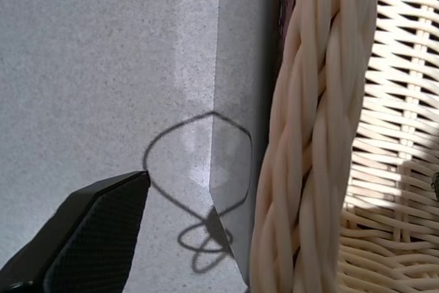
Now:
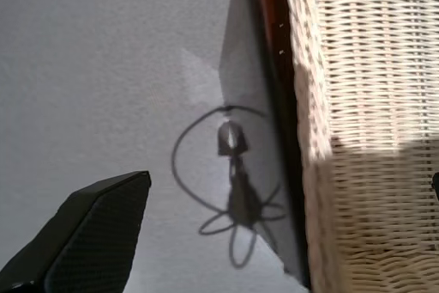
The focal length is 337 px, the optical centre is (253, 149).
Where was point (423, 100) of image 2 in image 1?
out of view
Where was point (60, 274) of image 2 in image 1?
on the gripper
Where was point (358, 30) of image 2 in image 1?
out of view
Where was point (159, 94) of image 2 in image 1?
[140, 9]
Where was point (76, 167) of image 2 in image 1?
[15, 73]
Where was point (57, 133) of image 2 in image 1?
[1, 25]
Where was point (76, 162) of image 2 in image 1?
[17, 67]
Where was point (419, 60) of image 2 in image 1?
out of view
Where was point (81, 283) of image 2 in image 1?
on the gripper
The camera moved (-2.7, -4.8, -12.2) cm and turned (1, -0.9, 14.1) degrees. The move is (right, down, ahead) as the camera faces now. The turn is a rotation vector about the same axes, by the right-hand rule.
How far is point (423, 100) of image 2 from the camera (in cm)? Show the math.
In image 1: out of view, so can't triangulate
Depth: about 25.3 cm
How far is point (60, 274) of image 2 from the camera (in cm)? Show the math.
In image 1: it moves with the camera, so can't triangulate
Depth: about 6.6 cm
